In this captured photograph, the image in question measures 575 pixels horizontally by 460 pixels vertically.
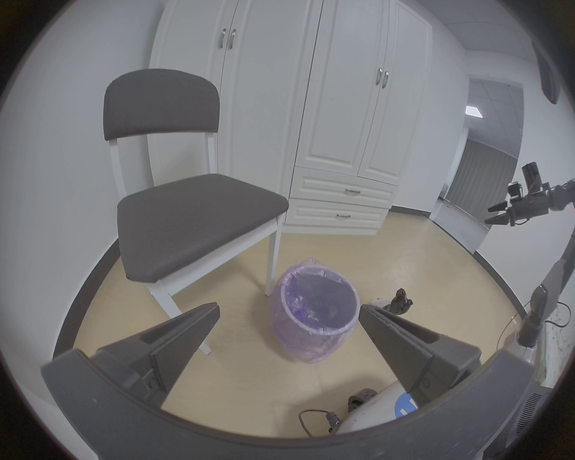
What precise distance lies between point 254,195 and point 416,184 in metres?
2.15

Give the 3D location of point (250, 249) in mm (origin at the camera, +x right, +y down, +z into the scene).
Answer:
(-212, 107, 873)

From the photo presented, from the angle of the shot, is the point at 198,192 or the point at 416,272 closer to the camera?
the point at 198,192

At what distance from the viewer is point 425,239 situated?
1333 millimetres

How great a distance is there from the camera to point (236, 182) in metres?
0.47

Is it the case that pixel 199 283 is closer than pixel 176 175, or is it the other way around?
pixel 199 283

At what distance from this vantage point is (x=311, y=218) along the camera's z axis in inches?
39.71

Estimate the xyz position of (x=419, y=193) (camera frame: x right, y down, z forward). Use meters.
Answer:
(1.769, -0.500, 1.665)

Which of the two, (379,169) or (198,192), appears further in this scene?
(379,169)

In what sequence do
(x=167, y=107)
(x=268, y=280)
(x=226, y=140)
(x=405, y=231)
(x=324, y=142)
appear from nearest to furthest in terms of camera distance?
(x=167, y=107) < (x=268, y=280) < (x=226, y=140) < (x=324, y=142) < (x=405, y=231)

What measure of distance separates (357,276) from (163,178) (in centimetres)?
120.4

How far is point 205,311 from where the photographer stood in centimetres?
7.9

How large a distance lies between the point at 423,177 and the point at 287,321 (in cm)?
229.7

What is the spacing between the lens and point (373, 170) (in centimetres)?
86.5

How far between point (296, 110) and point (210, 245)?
73.8cm

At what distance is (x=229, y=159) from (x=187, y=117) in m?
0.34

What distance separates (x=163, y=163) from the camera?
25.31 inches

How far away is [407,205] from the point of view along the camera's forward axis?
69.40 inches

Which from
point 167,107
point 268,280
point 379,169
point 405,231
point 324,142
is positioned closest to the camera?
point 167,107

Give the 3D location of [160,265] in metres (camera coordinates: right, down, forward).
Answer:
(-0.177, 0.048, 0.175)

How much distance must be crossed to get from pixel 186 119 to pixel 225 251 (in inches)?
17.86

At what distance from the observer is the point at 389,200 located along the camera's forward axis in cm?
100.5

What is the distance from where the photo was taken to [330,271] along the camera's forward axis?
0.49 meters
